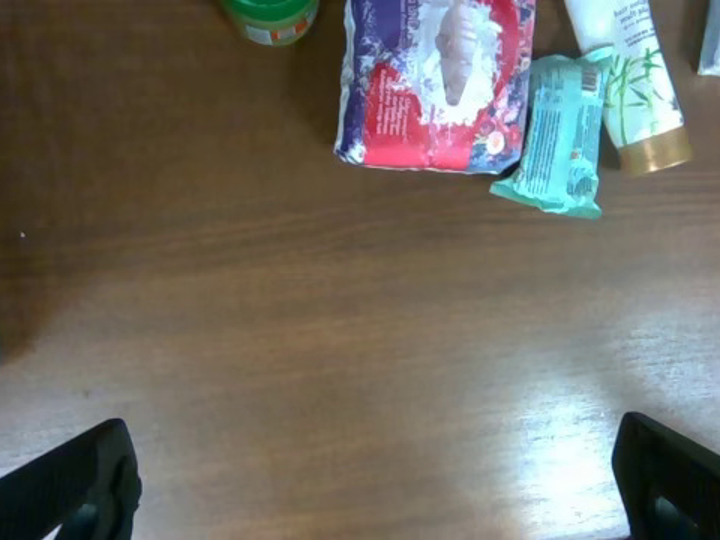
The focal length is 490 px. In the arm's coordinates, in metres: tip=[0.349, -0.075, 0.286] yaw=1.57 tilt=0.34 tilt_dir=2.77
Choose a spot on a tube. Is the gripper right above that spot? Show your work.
Tube: pixel (638, 111)
Spot straight below the gripper: (330, 262)
Offset right in the image ≈ 0.224 m
Offset up in the image ≈ 0.115 m
Image right, in the arm's axes = (cos(yaw), sin(yaw)) = (cos(1.57), sin(1.57)) = (0.001, 1.000)
Image up, in the arm's axes = (-sin(yaw), cos(yaw)) = (-1.000, 0.001)
Move = offset right × image right + offset up × image up = 0.224 × (0.001, 1.000) + 0.115 × (-1.000, 0.001) = (-0.115, 0.224) m
Target = tip + move = (0.349, -0.075) + (-0.115, 0.224) = (0.234, 0.149) m
Distance to move = √((-0.115)² + 0.224²) = 0.252 m
Lined up (within 0.02 m)? 0.252 ≥ 0.02, so no
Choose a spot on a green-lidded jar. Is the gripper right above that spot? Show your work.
Green-lidded jar: pixel (275, 21)
Spot straight below the gripper: (330, 262)
Offset right in the image ≈ -0.035 m
Offset up in the image ≈ 0.154 m
Image right, in the arm's axes = (cos(yaw), sin(yaw)) = (cos(1.57), sin(1.57)) = (0.001, 1.000)
Image up, in the arm's axes = (-sin(yaw), cos(yaw)) = (-1.000, 0.001)
Move = offset right × image right + offset up × image up = -0.035 × (0.001, 1.000) + 0.154 × (-1.000, 0.001) = (-0.154, -0.035) m
Target = tip + move = (0.349, -0.075) + (-0.154, -0.035) = (0.195, -0.110) m
Distance to move = √((-0.154)² + (-0.035)²) = 0.158 m
Lined up (within 0.02 m)? 0.158 ≥ 0.02, so no
